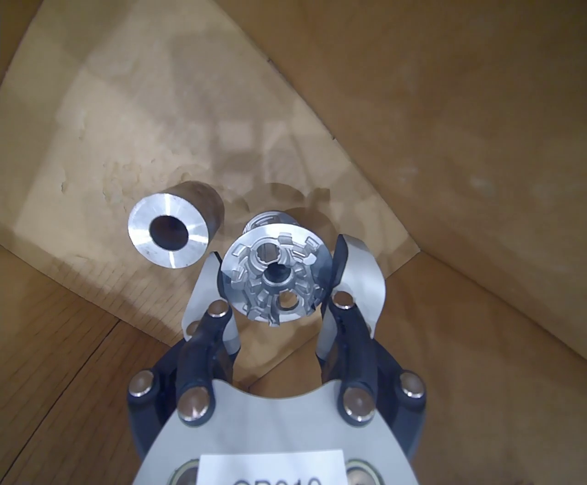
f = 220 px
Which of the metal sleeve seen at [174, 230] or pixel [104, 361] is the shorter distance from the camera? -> The metal sleeve seen at [174, 230] is in front.
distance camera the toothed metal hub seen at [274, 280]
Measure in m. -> 0.110 meters.
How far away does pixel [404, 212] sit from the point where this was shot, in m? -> Estimated at 0.147 meters.
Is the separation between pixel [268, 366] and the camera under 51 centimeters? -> yes
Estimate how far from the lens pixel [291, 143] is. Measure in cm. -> Around 14.2 centimeters.
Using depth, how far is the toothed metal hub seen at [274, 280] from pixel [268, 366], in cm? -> Roughly 15.5 centimeters.
